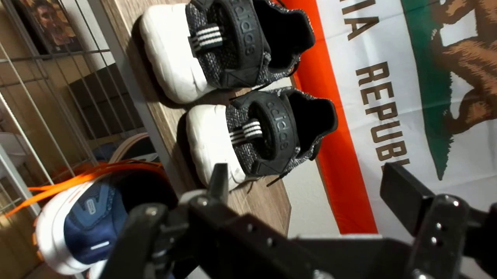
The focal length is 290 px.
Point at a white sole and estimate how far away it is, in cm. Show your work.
Position in the image: (180, 76)
Edge pixels: (150, 61), (190, 47)
Apparent span = sqrt((190 - 150)**2 + (61 - 47)**2) = 42 px
Physical span ~ 3.1 cm
Depth = focal length * physical span / apparent span = 290 * 3.1 / 42 = 21.4 cm
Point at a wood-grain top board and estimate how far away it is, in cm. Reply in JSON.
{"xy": [263, 200], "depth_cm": 42.3}
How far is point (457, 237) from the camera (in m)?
0.09
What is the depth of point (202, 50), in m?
0.21
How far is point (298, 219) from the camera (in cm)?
99.6
